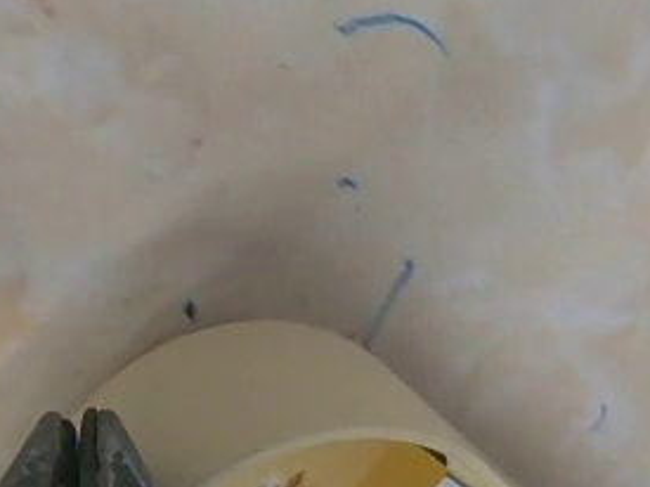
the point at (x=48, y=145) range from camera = 0.157 metres
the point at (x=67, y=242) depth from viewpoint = 0.164 metres
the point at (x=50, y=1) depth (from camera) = 0.148 metres
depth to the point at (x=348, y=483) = 0.176 metres
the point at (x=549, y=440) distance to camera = 0.235 metres
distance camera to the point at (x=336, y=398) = 0.163 metres
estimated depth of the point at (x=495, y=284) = 0.209 metres
